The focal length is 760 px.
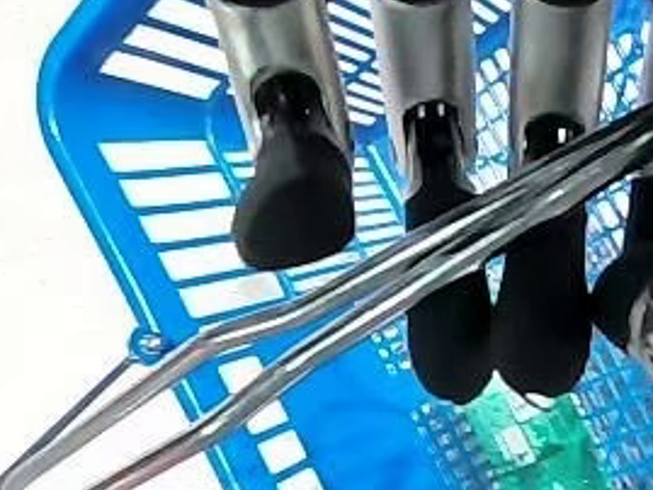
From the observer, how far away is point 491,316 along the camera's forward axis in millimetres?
135

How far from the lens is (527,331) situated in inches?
4.99

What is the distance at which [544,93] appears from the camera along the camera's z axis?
0.134 m

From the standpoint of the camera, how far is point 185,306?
327mm

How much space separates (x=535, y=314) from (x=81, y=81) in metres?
0.262

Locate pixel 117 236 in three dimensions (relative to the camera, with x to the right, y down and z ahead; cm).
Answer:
(-8.2, -0.2, 32.2)

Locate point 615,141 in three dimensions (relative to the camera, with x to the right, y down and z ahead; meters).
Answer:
(0.045, -0.016, 0.116)

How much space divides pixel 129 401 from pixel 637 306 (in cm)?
12.5

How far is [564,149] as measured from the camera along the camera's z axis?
11.9 cm

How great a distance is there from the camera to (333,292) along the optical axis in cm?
12.8

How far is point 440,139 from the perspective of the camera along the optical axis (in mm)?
142

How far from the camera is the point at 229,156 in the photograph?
14.91 inches

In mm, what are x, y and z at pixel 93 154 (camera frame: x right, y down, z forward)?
(-95, -36, 340)

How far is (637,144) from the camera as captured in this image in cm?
11.4
